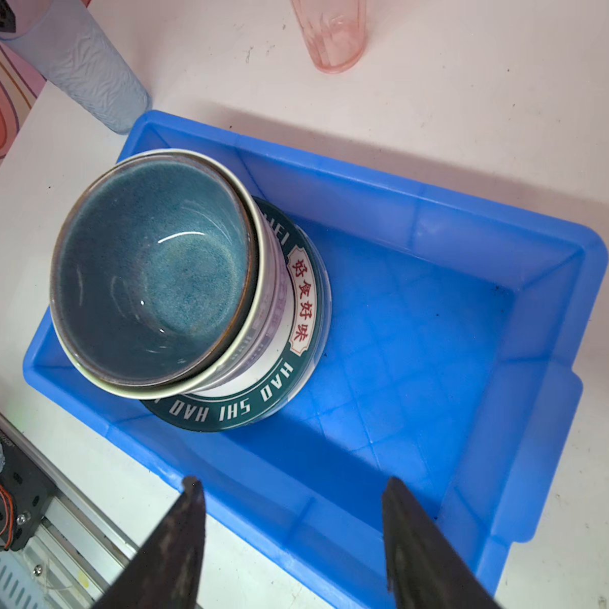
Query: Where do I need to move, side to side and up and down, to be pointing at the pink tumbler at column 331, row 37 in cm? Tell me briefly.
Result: Shift 4.0 cm right and 15.5 cm up.
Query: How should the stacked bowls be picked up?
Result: Grip them gently by the rim and lift slowly, keeping them level, since they may chip or break.
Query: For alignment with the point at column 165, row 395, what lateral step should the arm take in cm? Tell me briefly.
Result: 7.5 cm left, roughly.
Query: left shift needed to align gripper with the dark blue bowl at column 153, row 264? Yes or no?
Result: yes
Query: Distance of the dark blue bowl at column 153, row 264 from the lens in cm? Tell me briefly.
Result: 27.7 cm, roughly.
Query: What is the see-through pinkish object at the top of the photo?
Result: A pink tumbler
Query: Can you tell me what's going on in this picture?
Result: A gripper is positioned over a blue plastic tray holding stacked bowls and plates on a white table, with a couple of tumblers nearby.
